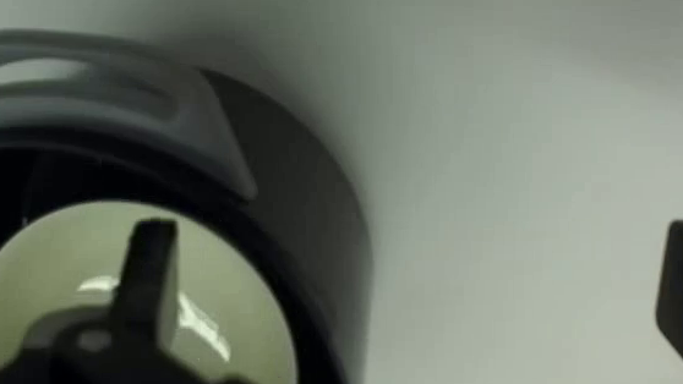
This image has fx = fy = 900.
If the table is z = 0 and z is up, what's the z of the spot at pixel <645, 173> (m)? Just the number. 0.000
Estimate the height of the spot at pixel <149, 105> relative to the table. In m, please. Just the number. 0.068
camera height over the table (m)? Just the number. 0.213
